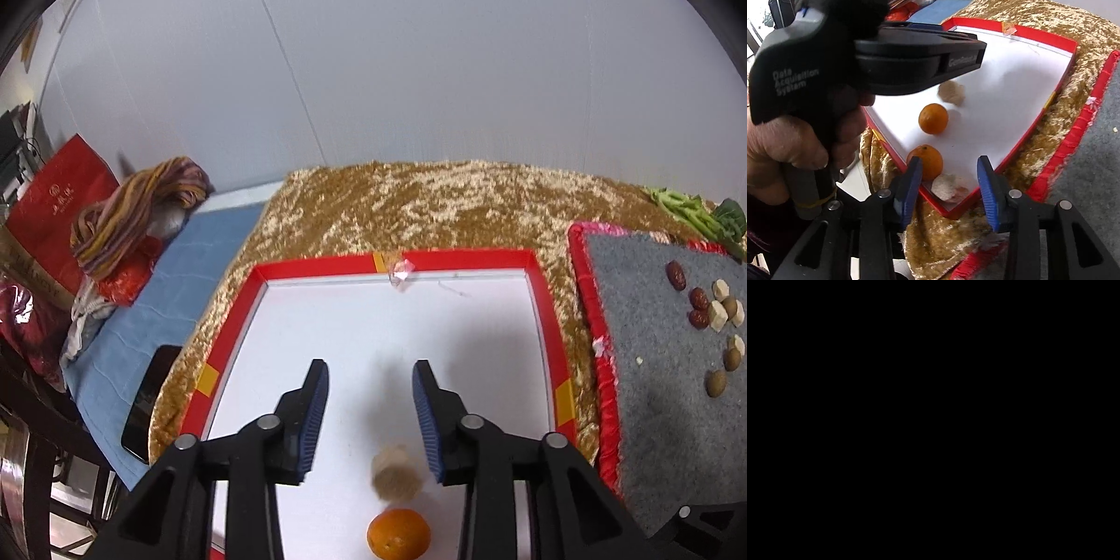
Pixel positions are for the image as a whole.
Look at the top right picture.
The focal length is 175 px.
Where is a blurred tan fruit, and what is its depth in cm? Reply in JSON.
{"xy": [950, 92], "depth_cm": 22.0}
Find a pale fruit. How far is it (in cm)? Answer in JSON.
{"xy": [948, 187], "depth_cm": 13.6}
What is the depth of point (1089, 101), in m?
0.140
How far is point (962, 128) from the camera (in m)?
0.188
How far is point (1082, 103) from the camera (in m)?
0.151
